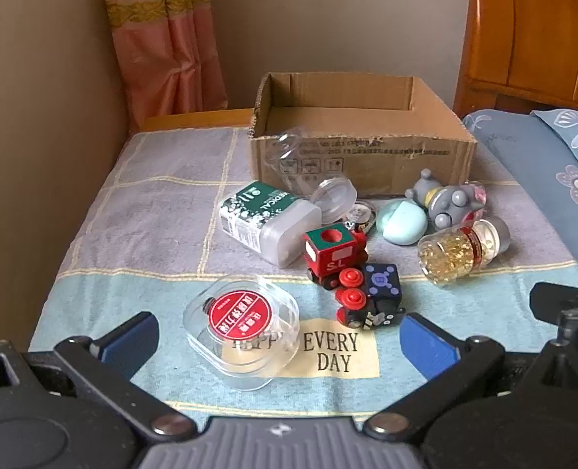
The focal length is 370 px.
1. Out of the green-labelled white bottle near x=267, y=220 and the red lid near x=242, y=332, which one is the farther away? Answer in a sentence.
Measured from the camera, the farther of the green-labelled white bottle near x=267, y=220 and the red lid near x=242, y=332 is the green-labelled white bottle.
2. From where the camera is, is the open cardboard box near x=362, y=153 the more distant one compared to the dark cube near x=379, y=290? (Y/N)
Y
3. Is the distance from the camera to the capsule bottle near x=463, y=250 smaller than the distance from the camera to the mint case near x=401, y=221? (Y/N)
Y
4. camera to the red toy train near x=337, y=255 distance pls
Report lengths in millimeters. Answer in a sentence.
The red toy train near x=337, y=255 appears at a camera distance of 295 millimeters.
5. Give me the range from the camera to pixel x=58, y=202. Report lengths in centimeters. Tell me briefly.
Looking through the camera, pixel x=58, y=202 is about 60.8 centimeters away.
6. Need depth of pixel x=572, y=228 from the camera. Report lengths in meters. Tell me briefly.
The range from the camera to pixel x=572, y=228 is 0.529 meters.
